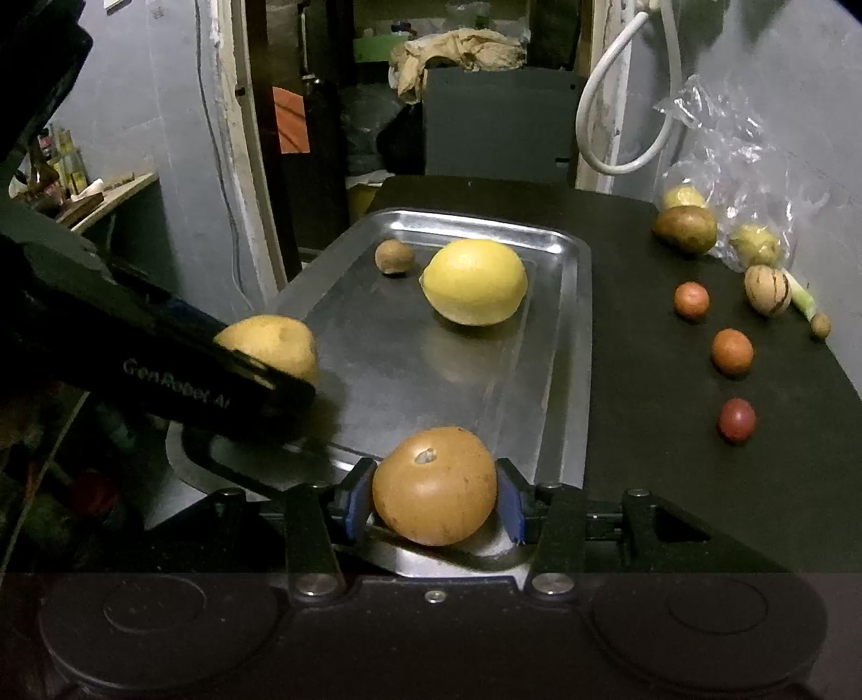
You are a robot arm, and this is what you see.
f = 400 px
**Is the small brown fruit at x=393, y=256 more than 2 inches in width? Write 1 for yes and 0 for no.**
0

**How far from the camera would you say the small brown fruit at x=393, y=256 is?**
approximately 11.5 inches

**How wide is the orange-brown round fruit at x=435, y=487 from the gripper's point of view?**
approximately 1.6 inches

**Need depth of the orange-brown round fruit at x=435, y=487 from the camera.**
approximately 4.7 inches

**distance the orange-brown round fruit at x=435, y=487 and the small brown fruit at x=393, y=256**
approximately 8.4 inches

